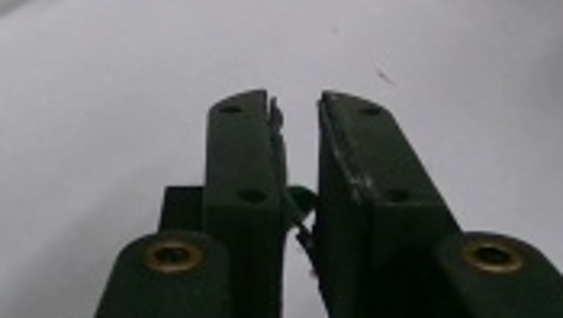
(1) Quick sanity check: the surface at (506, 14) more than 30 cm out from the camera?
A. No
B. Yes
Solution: A
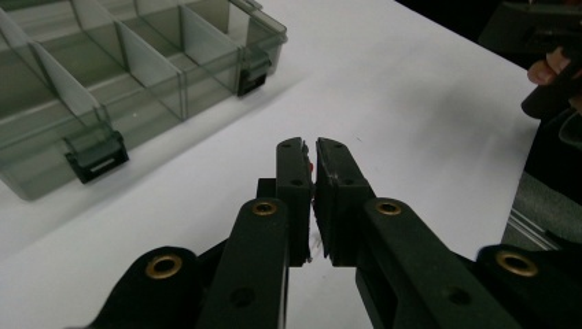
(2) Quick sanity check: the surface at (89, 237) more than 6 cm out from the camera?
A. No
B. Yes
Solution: B
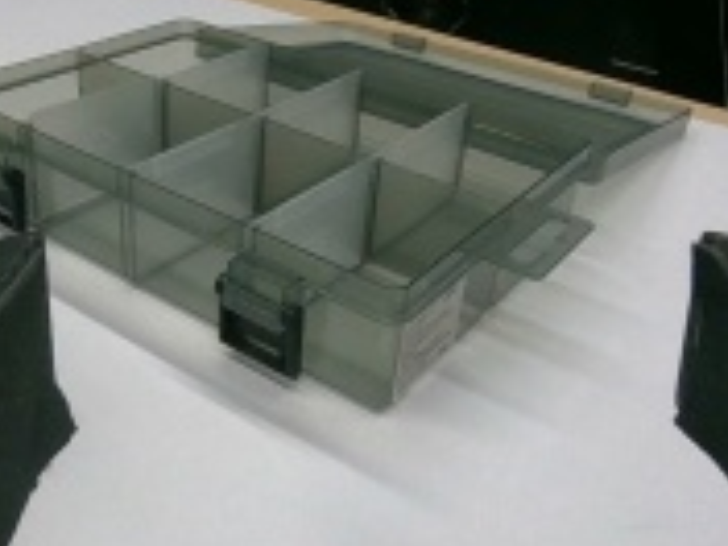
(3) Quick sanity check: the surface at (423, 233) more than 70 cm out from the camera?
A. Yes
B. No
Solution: B
